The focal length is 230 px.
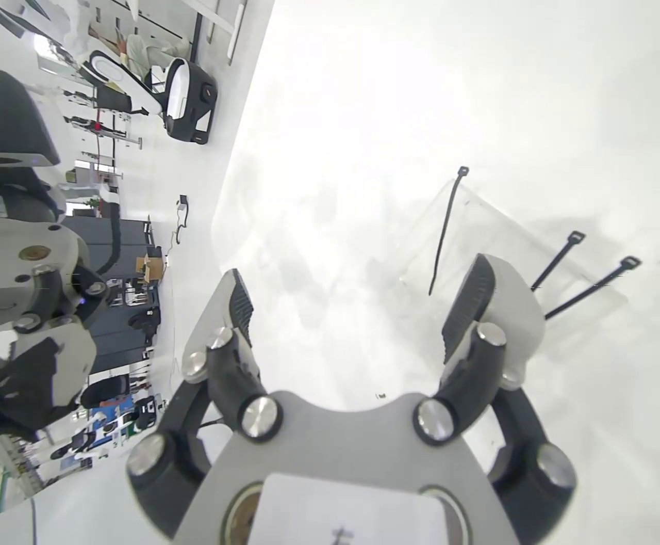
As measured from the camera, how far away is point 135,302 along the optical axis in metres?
3.96

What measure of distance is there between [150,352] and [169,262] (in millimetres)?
1981

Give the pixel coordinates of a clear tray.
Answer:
(495,216)

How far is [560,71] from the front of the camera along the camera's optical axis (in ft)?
0.42

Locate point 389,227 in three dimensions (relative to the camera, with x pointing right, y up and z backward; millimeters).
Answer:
(35, 24, -201)

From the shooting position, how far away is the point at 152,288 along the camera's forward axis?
4.16 m

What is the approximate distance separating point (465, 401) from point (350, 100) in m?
0.26

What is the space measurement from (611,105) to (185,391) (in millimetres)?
225

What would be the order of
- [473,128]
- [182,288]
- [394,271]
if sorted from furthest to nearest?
[182,288]
[394,271]
[473,128]

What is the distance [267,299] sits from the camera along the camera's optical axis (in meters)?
0.34

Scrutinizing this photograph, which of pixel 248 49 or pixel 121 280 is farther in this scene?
pixel 121 280

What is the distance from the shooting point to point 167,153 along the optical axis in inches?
134.96

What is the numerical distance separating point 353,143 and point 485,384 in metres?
0.22

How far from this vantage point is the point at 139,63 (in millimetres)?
2053

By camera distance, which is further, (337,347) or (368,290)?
(337,347)

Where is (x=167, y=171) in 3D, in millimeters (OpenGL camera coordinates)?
(-2734, 1249, -3440)

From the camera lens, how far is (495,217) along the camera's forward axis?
14.9cm

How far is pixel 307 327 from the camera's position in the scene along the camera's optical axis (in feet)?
0.90
